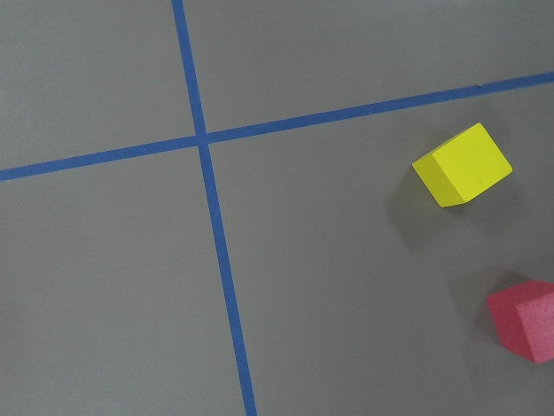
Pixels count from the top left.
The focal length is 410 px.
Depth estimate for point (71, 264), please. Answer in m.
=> around 0.378 metres
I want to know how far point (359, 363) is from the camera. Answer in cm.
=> around 37.9 centimetres
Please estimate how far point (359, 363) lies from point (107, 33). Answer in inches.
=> around 15.3 inches
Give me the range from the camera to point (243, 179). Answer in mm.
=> around 385 millimetres
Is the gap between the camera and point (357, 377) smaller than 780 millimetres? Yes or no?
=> yes
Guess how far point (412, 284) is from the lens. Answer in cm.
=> around 38.3 centimetres
